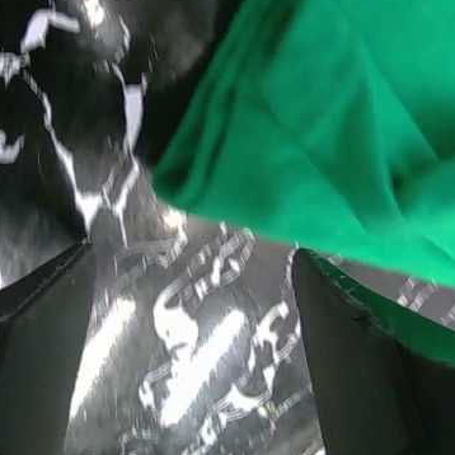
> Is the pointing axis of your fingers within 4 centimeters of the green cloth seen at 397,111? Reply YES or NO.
NO
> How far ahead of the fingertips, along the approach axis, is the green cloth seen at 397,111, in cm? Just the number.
4.1
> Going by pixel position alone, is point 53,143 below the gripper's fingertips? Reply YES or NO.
NO
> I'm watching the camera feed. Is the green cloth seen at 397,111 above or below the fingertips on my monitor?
above
